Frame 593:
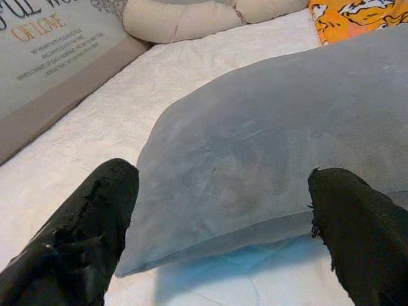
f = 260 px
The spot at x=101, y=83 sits 891 mm from the camera.
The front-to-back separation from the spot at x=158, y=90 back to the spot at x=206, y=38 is 263 mm.
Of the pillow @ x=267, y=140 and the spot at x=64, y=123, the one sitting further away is the spot at x=64, y=123.
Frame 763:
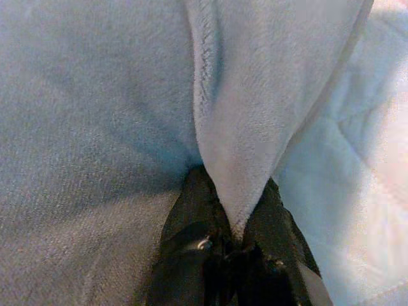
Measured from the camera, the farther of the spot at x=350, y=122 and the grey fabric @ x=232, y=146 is the spot at x=350, y=122.
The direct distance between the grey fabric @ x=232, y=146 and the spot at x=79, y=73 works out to 45 mm.
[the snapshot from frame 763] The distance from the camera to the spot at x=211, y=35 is 67 mm.
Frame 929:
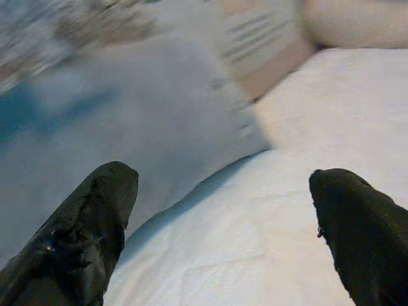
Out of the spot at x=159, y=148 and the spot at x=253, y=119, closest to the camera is the spot at x=159, y=148.
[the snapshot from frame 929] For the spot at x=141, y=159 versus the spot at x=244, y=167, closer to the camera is the spot at x=141, y=159.
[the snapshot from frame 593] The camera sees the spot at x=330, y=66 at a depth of 220 mm.
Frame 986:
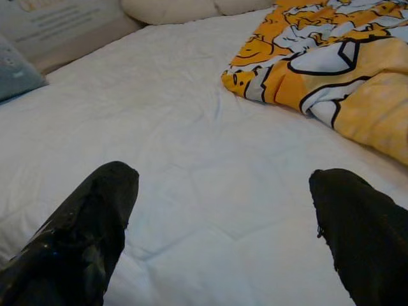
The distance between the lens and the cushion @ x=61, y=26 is 984 mm.
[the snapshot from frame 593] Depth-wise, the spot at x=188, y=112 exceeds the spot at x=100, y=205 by 185 mm.
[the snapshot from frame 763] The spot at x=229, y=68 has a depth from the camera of 68 mm.
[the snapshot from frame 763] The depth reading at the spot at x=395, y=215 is 129 mm.
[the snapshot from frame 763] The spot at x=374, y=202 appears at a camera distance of 136 mm.
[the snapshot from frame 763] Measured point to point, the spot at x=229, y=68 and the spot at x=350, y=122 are 126 mm apart.
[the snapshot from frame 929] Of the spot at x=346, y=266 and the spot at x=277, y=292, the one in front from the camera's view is the spot at x=346, y=266.
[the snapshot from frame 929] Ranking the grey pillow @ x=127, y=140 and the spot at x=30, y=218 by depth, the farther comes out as the grey pillow @ x=127, y=140.
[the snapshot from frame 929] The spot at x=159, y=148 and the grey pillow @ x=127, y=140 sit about 37 mm from each other.
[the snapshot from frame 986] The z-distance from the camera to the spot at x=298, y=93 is 370 mm.
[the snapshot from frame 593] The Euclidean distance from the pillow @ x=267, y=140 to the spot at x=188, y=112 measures 91 mm.
